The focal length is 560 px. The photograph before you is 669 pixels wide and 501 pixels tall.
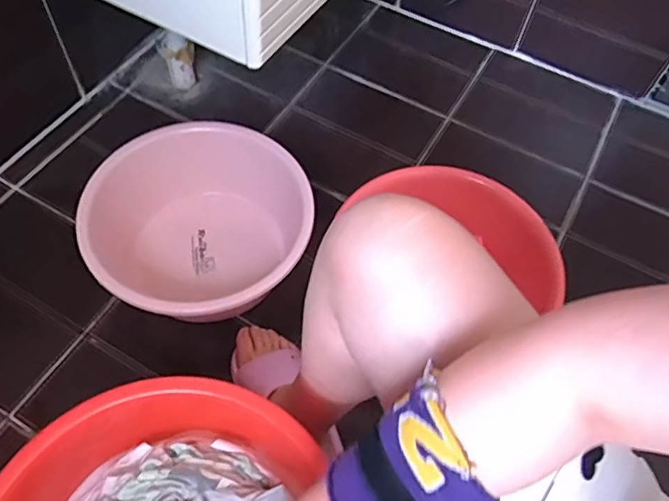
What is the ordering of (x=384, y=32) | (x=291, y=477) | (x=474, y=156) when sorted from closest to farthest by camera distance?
(x=291, y=477) → (x=474, y=156) → (x=384, y=32)

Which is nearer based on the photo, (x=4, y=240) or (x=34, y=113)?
(x=4, y=240)

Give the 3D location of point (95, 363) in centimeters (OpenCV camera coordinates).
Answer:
(-36.4, 17.2, 86.0)

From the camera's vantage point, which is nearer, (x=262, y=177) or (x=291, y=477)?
(x=291, y=477)

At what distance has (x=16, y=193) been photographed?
3.385ft

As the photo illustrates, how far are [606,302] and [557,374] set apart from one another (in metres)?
0.049

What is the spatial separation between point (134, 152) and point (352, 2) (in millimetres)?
715

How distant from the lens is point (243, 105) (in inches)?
47.62

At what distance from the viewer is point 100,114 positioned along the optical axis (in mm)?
1136

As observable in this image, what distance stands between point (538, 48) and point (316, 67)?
19.34 inches

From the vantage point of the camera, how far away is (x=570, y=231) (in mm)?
999

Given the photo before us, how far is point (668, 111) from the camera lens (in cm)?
115.1

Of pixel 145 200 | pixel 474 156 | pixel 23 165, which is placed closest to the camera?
pixel 145 200

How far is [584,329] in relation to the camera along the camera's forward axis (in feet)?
0.995

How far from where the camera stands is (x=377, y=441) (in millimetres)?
349

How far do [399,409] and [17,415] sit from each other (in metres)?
0.699

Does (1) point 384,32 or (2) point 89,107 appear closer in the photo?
(2) point 89,107

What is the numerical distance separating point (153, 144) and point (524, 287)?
641 mm

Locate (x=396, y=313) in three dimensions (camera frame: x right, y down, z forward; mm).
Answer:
(48, 48, 429)

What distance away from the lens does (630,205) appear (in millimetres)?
1069

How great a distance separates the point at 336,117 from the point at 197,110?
313 millimetres

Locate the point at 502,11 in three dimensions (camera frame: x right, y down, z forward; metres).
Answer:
(0.361, -0.515, 1.209)

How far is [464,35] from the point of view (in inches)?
50.93
